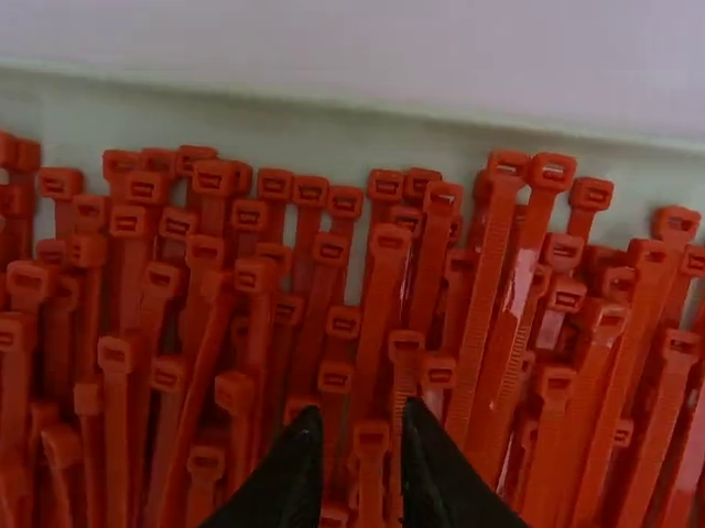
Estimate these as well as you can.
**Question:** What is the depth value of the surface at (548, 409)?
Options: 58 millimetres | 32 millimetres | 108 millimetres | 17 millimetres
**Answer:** 108 millimetres

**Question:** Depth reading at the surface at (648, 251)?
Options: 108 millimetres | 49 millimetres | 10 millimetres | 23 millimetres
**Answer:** 108 millimetres

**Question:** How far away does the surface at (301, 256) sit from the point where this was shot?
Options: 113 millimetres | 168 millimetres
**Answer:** 113 millimetres

